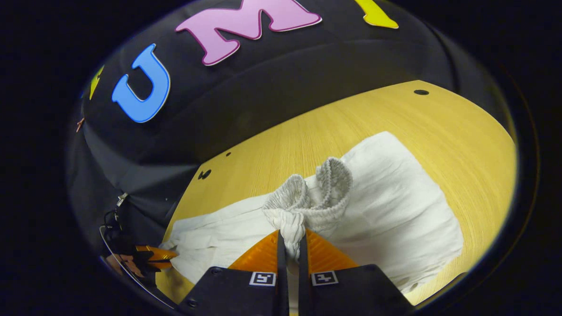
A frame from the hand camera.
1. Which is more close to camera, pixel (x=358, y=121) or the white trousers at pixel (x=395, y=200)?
The white trousers at pixel (x=395, y=200)
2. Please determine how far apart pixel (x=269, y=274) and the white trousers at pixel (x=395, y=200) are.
Approx. 15 cm
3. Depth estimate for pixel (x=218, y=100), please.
Approx. 45 cm
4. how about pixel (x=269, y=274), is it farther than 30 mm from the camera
Yes
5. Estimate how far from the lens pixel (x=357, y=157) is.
Approx. 20 cm
